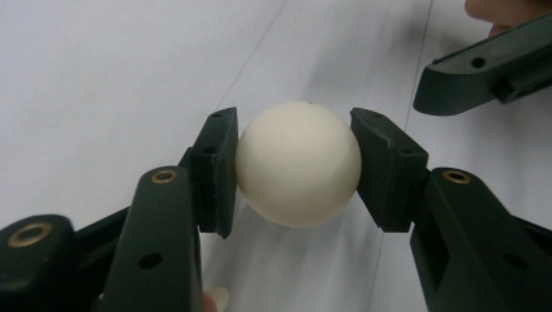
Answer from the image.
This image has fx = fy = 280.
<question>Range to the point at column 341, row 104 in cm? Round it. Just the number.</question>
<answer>15</answer>
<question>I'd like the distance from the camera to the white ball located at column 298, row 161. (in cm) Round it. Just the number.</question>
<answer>7</answer>
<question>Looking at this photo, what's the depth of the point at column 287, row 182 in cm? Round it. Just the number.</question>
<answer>7</answer>
